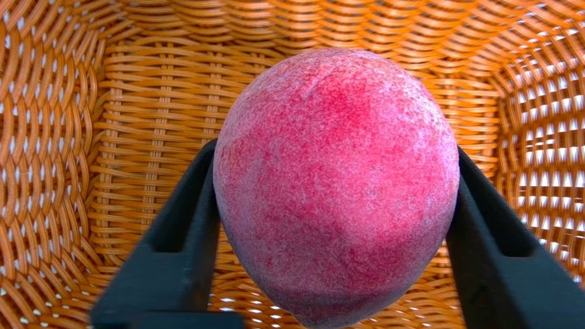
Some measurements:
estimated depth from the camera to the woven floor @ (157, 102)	7.3 in.
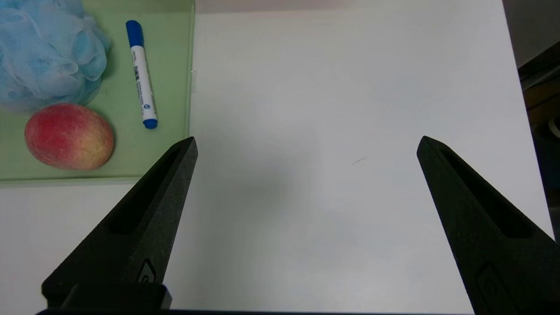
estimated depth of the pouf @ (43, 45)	10.6 in.
